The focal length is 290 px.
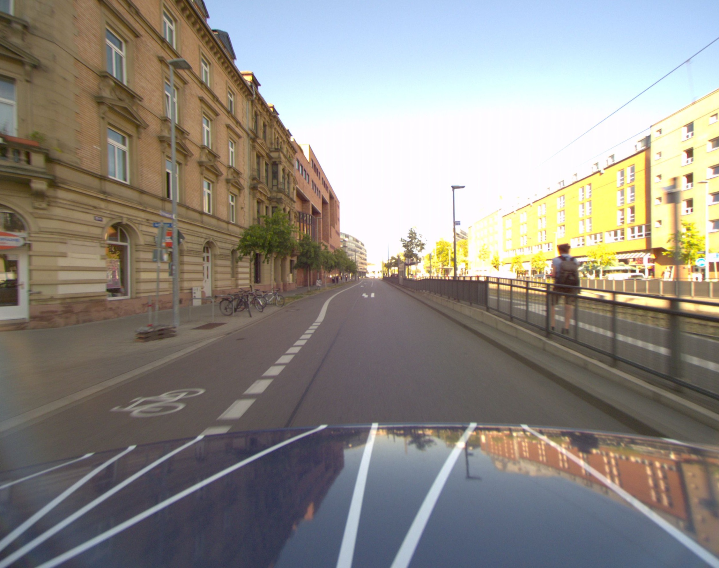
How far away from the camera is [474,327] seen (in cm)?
785

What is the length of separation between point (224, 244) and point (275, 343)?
14.0 metres

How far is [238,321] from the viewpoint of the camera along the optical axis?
11746mm

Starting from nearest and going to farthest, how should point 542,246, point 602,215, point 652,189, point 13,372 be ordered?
1. point 13,372
2. point 652,189
3. point 602,215
4. point 542,246

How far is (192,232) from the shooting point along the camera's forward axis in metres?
16.1

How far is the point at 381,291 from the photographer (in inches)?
1119

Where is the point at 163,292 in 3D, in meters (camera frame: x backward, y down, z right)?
(-14.16, 0.40, -9.10)

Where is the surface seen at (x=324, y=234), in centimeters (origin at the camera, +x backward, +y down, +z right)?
(-6073, -1017, -715)

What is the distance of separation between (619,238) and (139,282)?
2119 inches

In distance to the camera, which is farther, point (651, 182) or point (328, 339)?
point (651, 182)

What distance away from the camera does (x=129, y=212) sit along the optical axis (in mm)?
12300

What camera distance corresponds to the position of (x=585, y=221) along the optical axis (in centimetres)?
4828

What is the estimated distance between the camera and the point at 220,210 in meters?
19.1

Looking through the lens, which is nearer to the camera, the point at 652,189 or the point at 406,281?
the point at 406,281

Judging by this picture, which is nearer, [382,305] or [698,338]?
[698,338]

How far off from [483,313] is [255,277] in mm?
20564

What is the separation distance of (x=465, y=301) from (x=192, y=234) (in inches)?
574

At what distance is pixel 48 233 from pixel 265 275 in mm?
16423

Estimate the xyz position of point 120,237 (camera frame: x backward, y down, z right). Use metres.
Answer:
(-13.36, -2.07, -10.45)

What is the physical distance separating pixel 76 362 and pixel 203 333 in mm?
3111

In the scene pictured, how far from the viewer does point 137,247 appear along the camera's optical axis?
1277 centimetres

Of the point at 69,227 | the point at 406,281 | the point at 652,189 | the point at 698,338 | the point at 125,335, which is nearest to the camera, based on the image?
the point at 698,338

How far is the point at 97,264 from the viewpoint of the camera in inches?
434
